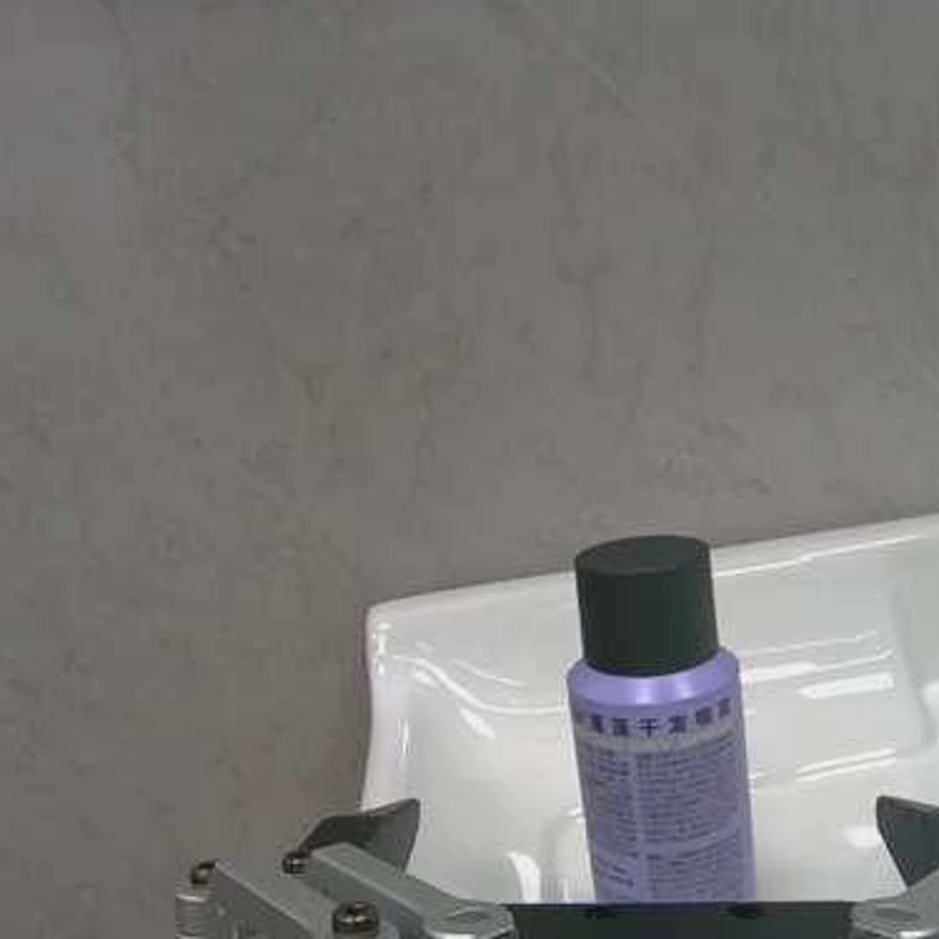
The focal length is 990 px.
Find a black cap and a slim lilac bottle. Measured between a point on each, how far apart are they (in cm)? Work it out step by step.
Black cap: at (649, 622), depth ≈ 22.3 cm
Slim lilac bottle: at (654, 689), depth ≈ 22.4 cm
Difference across the image ≈ 1.5 cm
Depth difference = 22.4 - 22.3 = 0.1 cm
Distance = √(difference across the image² + depth difference²) = √(1.5² + 0.1²) = 1.5 cm
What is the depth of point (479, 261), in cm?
35.9
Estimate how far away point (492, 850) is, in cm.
30.2
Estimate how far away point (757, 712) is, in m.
0.36
